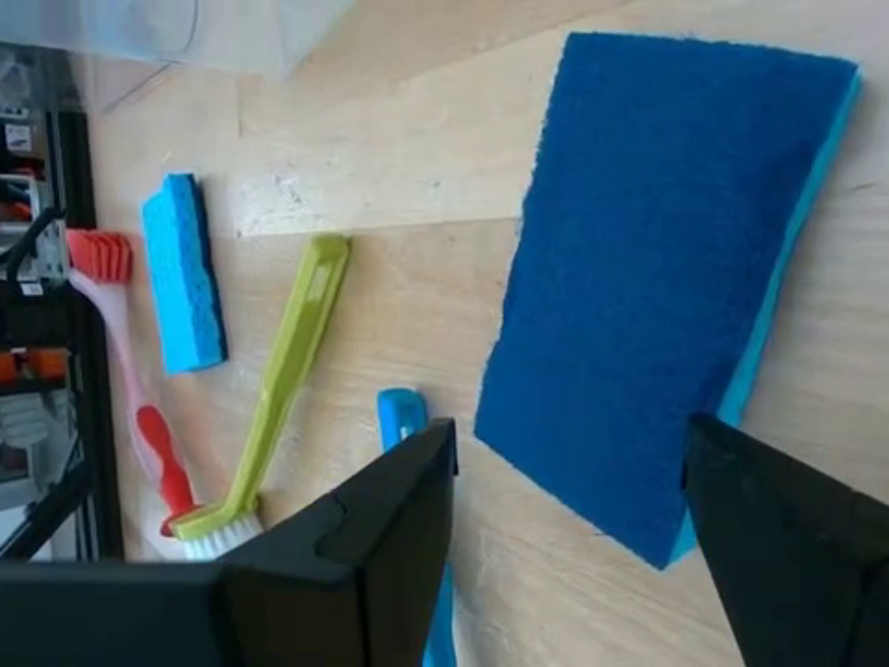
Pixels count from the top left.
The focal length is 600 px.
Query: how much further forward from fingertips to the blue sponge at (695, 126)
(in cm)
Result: ~2.7 cm
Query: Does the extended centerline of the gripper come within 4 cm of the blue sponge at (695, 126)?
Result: no
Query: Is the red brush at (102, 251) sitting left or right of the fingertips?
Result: left
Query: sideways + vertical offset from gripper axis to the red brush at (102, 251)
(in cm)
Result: left by 29.4 cm, then down by 3.4 cm
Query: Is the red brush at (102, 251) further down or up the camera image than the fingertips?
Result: up
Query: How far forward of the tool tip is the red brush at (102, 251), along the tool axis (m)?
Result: ~0.311 m
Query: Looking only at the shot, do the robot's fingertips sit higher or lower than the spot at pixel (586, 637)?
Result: higher
